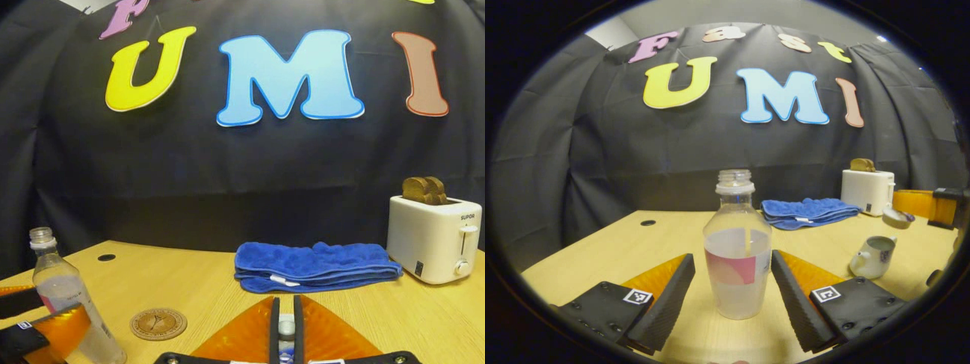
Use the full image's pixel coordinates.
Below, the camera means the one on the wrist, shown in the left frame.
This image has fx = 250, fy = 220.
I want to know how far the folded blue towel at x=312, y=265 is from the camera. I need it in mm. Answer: 438 mm.
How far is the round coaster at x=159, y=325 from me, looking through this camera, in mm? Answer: 276 mm.
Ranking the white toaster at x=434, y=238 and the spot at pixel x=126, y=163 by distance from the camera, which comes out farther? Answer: The spot at pixel x=126, y=163.
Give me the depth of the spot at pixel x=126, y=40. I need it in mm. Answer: 693 mm.
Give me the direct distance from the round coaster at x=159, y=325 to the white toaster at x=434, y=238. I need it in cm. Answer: 47.3 cm.
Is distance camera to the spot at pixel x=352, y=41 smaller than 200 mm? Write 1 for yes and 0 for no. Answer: 0
